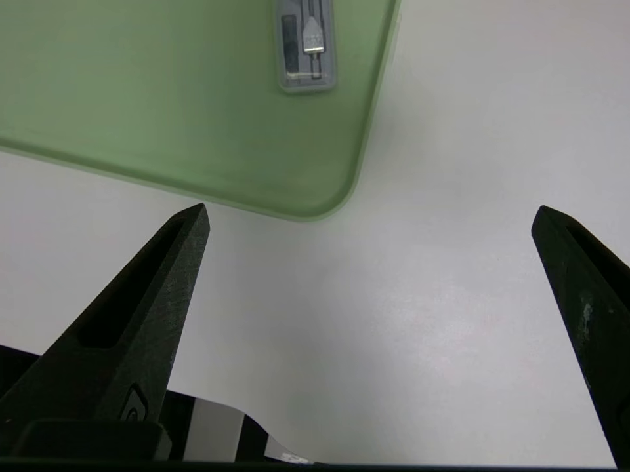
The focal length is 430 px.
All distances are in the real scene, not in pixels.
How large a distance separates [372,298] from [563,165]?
14.9 cm

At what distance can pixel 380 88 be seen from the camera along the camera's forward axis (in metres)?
0.265

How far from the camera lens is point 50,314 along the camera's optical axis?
1.026 ft

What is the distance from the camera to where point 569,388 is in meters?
0.278

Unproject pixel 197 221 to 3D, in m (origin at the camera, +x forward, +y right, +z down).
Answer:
(0.112, -0.030, -0.004)

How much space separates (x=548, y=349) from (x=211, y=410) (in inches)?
9.48

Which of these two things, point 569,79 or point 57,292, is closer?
point 569,79

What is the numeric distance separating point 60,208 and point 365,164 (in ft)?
0.700

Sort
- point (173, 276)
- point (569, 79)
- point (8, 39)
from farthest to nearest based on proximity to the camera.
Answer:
1. point (8, 39)
2. point (569, 79)
3. point (173, 276)

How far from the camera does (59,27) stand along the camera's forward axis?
0.935ft

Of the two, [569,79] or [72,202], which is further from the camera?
[72,202]

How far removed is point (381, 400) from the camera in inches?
11.53

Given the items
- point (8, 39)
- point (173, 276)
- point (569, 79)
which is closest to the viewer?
point (173, 276)

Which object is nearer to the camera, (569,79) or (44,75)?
(569,79)

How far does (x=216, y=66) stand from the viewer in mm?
277

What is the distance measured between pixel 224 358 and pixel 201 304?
4.1 cm

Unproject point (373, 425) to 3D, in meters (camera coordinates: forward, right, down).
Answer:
(0.296, 0.041, 0.133)

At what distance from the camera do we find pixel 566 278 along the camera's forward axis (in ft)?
0.320

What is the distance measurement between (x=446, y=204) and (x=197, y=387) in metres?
0.216

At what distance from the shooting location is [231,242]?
0.291m

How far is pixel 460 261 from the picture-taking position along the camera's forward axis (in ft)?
0.906

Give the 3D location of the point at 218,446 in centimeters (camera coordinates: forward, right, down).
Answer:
(32.6, -7.4, 16.1)

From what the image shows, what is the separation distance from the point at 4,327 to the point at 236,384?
0.578 feet
